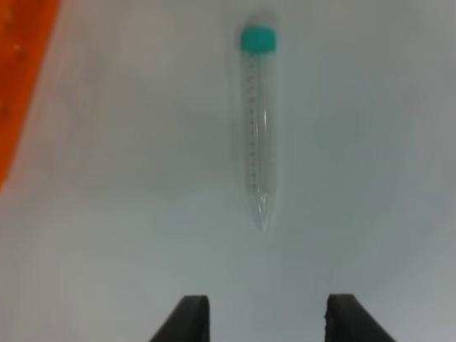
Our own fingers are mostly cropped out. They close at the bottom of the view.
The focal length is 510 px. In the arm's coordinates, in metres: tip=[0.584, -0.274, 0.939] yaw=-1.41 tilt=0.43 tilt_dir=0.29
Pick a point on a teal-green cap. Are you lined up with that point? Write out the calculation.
Teal-green cap: at (259, 39)
Where the gripper would land: (262, 260)
Gap right in the image: about -0.002 m
Gap up in the image: about 0.131 m
Image right, in the arm's axes = (cos(yaw), sin(yaw)) = (cos(-1.41), sin(-1.41)) = (0.160, -0.987)
Image up, in the arm's axes = (-sin(yaw), cos(yaw)) = (0.987, 0.160)
Move = gap right * image right + gap up * image up = -0.002 * (0.160, -0.987) + 0.131 * (0.987, 0.160) = (0.129, 0.023) m
New position = tip + move = (0.584, -0.274) + (0.129, 0.023) = (0.713, -0.251) m
Length of the move = sqrt(0.129^2 + 0.023^2) = 0.131 m
Lined up (within 0.02 m)? 0.131 >= 0.02, so no
